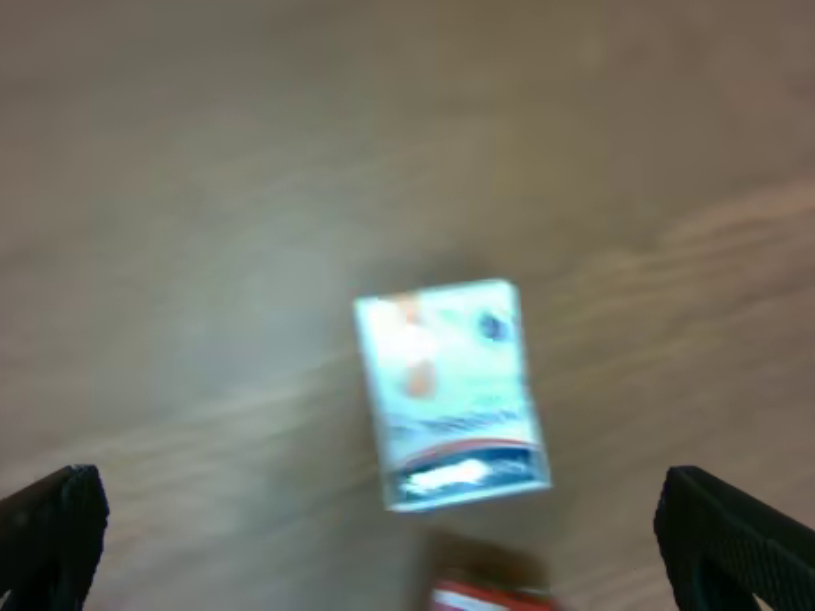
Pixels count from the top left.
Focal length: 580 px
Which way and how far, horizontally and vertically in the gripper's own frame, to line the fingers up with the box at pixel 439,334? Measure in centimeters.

right by 3.4 centimeters; down by 8.1 centimeters

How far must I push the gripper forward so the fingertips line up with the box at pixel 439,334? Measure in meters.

0.200 meters

